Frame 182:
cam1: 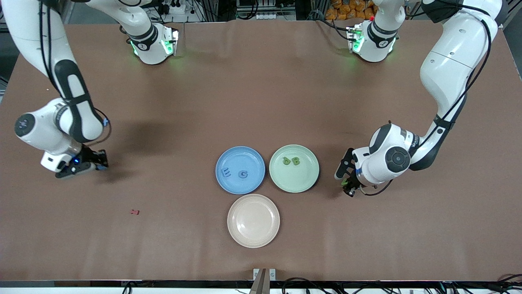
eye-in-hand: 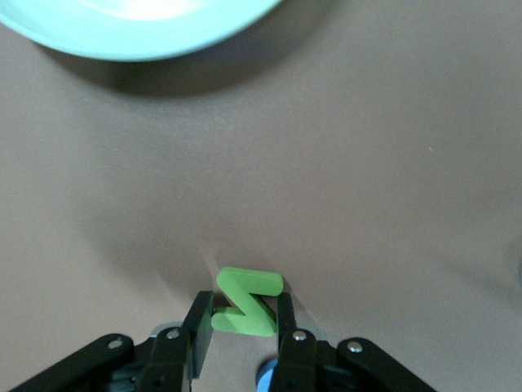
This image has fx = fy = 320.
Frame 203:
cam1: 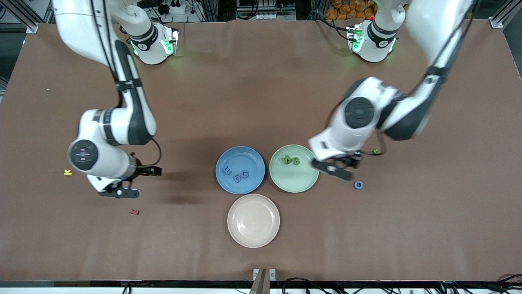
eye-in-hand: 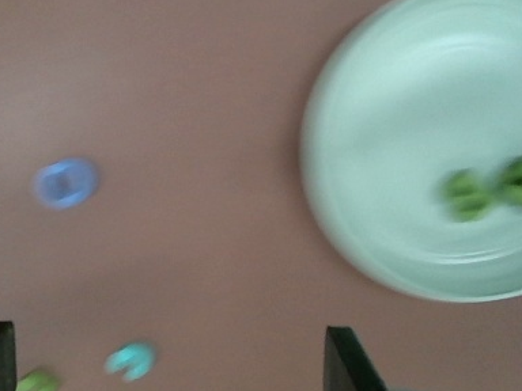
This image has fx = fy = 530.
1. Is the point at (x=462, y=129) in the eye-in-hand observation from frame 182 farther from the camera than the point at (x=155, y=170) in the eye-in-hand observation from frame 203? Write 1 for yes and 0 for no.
0
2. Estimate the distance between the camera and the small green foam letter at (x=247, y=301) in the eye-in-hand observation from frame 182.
around 6.0 inches
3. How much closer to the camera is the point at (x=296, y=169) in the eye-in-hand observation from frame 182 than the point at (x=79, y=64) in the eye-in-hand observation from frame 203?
6.2 inches
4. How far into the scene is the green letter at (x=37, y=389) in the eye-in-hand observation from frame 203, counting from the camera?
around 14.5 inches
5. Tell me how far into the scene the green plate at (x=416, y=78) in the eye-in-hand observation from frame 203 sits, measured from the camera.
around 12.7 inches
